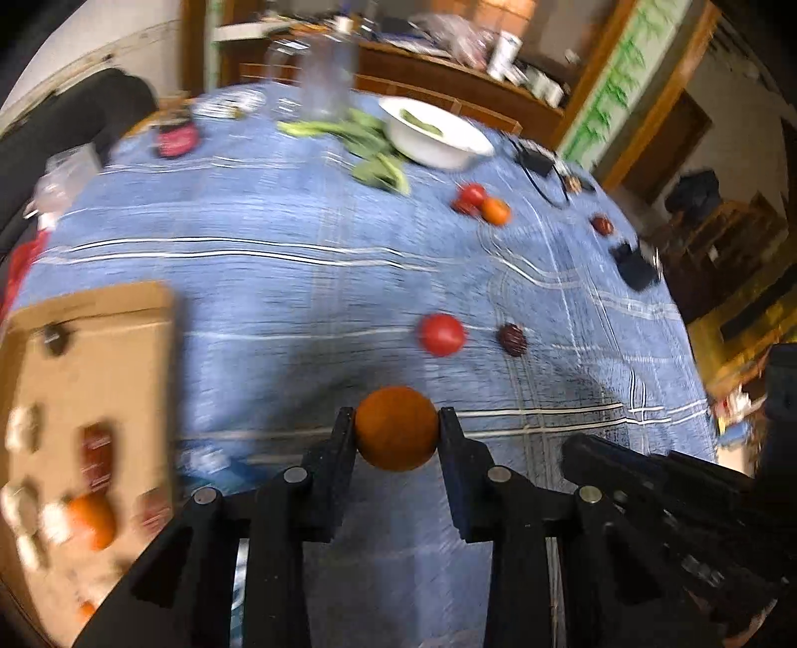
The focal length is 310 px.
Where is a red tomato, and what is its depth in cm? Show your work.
Pixel: (441, 334)
Opposite edges: (416, 335), (466, 335)
Size in pixels = 466 - 416 = 50 px
Real size ≈ 3.4 cm
Depth = focal length × real size / size in pixels = 310 × 3.4 / 50 = 21.1 cm
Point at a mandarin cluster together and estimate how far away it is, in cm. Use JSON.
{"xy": [496, 212], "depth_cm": 30.1}
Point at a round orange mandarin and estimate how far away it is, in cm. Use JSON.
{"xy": [397, 428], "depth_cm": 10.5}
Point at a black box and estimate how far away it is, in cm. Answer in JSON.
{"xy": [635, 266], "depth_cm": 32.7}
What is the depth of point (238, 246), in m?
0.218
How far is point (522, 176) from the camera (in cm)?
41.3
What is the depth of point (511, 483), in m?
0.073
